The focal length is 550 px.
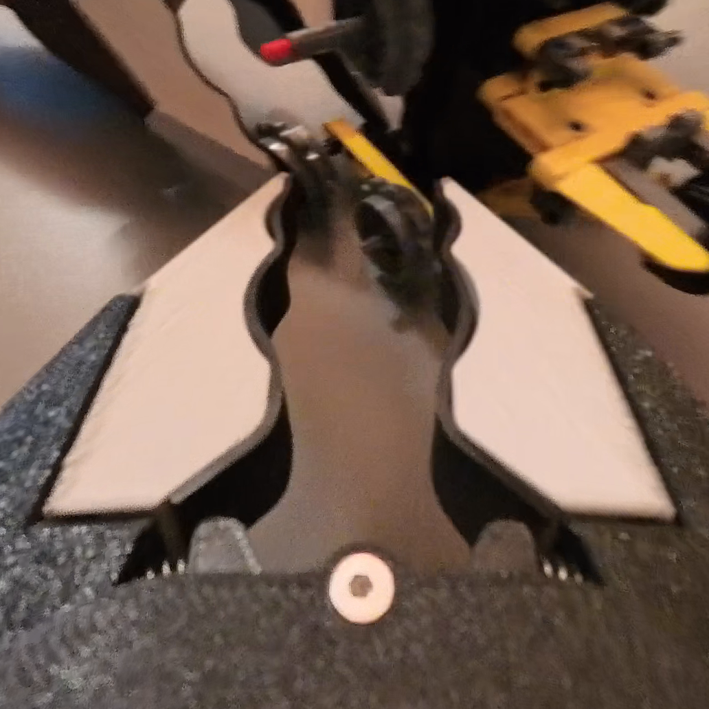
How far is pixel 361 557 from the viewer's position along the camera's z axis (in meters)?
0.074

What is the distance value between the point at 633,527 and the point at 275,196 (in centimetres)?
8.9

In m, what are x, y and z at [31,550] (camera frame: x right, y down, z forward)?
(-0.034, 0.019, 0.066)

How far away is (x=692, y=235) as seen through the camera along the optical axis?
0.422ft

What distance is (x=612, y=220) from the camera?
0.128m

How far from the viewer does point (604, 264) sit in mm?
211

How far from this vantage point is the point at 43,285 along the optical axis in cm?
19.8

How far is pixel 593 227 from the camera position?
21.9 centimetres

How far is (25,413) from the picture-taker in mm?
78

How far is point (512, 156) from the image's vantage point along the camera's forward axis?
191mm

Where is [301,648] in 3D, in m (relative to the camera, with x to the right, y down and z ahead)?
(-0.004, 0.024, 0.055)

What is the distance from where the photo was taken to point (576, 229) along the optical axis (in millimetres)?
218

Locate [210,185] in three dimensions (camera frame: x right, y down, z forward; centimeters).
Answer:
(-5.9, -7.3, 22.2)
